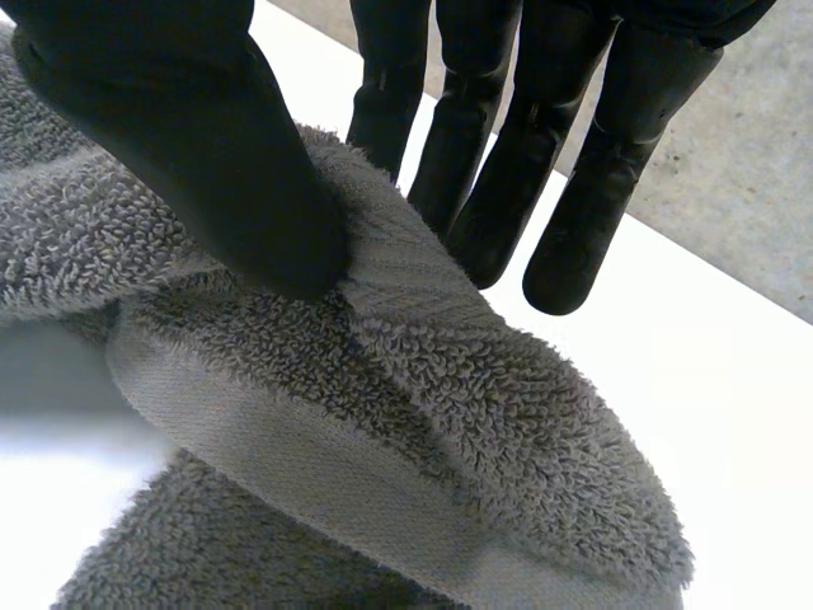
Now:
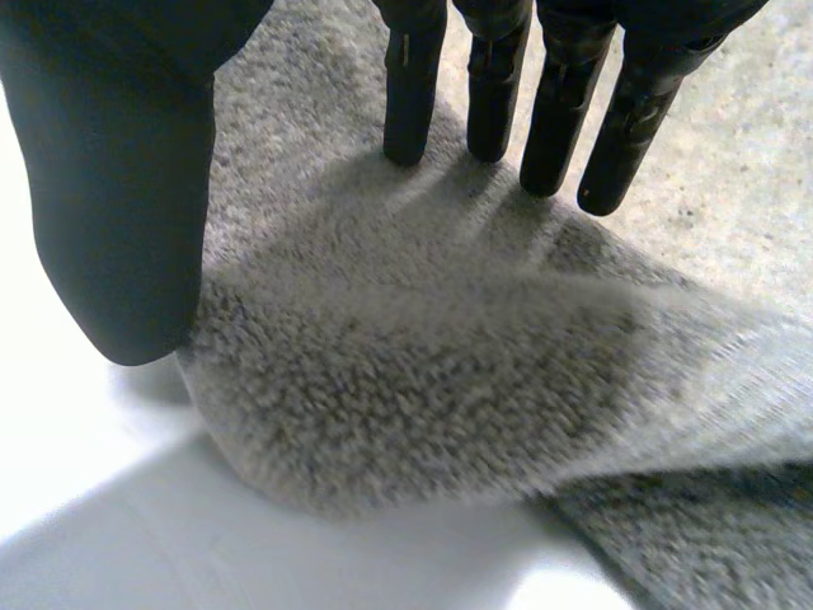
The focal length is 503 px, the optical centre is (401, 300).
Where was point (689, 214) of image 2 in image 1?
[675, 159]
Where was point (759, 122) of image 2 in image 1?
[762, 64]
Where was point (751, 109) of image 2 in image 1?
[758, 49]
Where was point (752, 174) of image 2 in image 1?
[746, 122]
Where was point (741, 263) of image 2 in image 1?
[719, 215]
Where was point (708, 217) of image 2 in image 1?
[693, 165]
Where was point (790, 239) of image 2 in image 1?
[773, 195]
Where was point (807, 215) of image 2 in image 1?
[795, 171]
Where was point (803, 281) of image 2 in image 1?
[778, 240]
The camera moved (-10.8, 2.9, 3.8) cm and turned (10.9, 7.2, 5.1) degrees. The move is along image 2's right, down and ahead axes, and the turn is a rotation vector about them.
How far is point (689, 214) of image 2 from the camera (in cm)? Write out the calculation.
Same point in image 1: (675, 159)
Lens distortion: small
Corrected for the turn = (675, 159) rotated by (-10.9, -7.2, -5.1) degrees = (582, 244)
Shift in x = 582 - 689 = -107 px
Pixels from centre = 582 - 401 = 181 px
Depth = (focal length * move right - pixels from centre * move ahead) / shift = (503 * (-10.8) - 181 * 3.8) / (-107) = (-5432.4 - 687.8) / (-107) = -6120.2 / (-107) = 57.2 cm
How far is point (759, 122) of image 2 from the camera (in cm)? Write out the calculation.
Same point in image 1: (762, 64)
Lens distortion: small
Corrected for the turn = (762, 64) rotated by (-10.9, -7.2, -5.1) degrees = (639, 161)
Shift in x = 639 - 759 = -120 px
Pixels from centre = 639 - 401 = 238 px
Depth = (focal length * move right - pixels from centre * move ahead) / shift = (503 * (-10.8) - 238 * 3.8) / (-120) = (-5432.4 - 904.4) / (-120) = -6336.8 / (-120) = 52.8 cm
